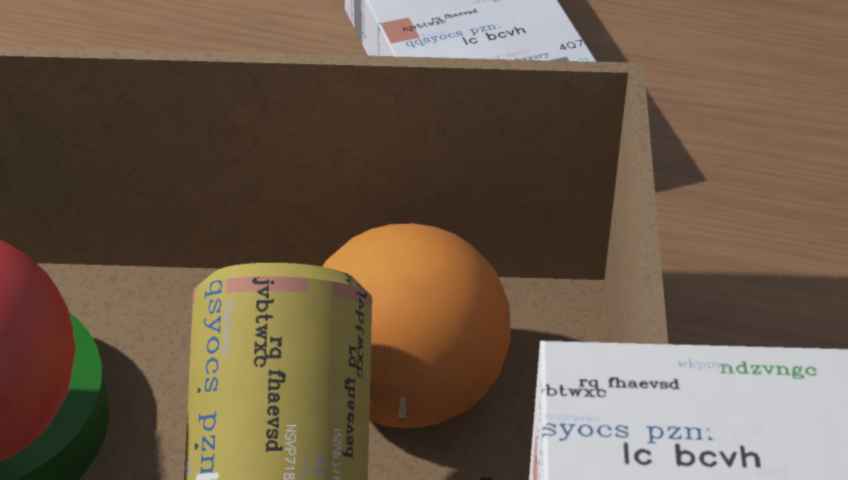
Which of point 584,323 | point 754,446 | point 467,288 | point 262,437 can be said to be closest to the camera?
point 754,446

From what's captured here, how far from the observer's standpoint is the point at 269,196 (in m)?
0.73

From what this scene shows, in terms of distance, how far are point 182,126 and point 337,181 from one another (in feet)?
0.23

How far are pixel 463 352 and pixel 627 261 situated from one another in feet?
0.24

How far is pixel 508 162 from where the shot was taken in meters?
0.71

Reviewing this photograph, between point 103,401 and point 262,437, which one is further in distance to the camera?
point 103,401

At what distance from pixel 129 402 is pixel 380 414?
112mm

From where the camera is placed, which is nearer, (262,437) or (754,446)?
(754,446)

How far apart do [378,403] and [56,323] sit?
14.6 cm

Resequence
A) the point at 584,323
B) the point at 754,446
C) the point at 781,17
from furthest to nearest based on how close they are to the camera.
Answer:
the point at 781,17, the point at 584,323, the point at 754,446

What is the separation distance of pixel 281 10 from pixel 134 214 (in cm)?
20.1

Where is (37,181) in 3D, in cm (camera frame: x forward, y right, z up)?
(72.9, -16.3, 2.5)

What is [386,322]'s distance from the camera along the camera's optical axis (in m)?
0.64

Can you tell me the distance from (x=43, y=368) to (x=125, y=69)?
0.17 metres

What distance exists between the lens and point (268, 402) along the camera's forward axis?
56.4cm

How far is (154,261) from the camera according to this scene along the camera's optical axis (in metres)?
0.76

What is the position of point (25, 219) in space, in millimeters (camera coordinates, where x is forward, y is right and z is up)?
(745, -172, 9)

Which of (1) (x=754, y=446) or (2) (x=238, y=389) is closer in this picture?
(1) (x=754, y=446)

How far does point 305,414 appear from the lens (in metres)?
0.56

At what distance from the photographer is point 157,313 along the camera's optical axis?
0.74m

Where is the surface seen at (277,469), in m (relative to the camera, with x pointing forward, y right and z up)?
(0.559, -0.048, -0.074)

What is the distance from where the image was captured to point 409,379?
0.65 m

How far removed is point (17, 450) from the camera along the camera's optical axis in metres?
0.57
